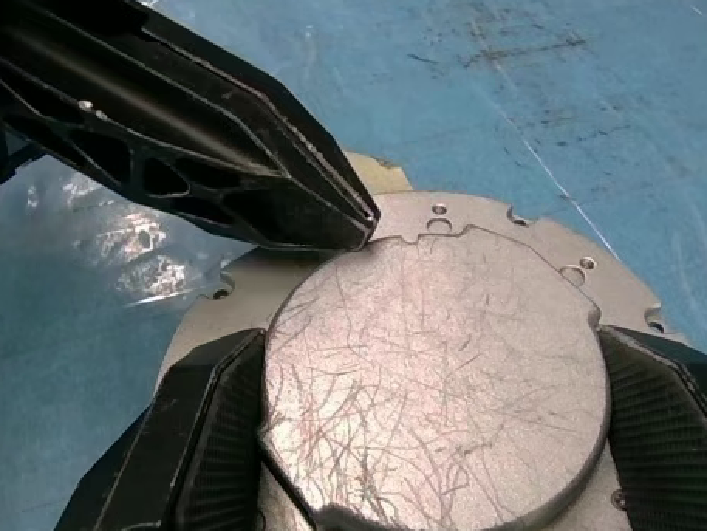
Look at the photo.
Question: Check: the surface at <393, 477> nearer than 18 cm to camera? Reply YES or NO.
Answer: YES.

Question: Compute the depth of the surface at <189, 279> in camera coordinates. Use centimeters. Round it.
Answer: I'd say 17 cm.

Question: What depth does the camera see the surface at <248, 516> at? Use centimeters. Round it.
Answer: The surface at <248, 516> sits about 8 cm away.

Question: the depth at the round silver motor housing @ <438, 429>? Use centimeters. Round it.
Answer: I'd estimate 9 cm.

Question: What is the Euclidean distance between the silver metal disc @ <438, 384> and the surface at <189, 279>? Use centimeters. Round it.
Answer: roughly 10 cm

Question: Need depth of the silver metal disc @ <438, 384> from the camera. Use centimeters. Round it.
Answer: 9 cm from the camera.

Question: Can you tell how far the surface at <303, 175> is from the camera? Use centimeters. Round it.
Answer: Maybe 10 cm.

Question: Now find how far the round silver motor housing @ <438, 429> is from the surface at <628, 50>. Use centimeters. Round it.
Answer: About 23 cm apart.

